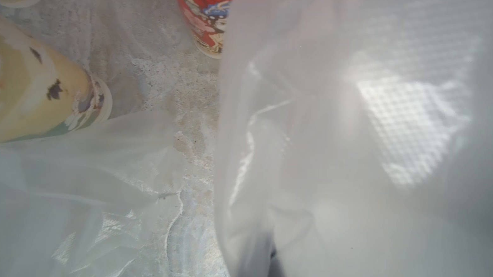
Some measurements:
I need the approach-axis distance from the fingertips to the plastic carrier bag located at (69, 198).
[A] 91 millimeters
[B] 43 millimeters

[A] 91 millimeters

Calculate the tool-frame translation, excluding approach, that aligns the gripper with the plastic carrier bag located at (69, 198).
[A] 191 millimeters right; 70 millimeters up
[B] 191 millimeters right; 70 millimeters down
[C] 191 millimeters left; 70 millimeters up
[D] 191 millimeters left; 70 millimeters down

[D] 191 millimeters left; 70 millimeters down

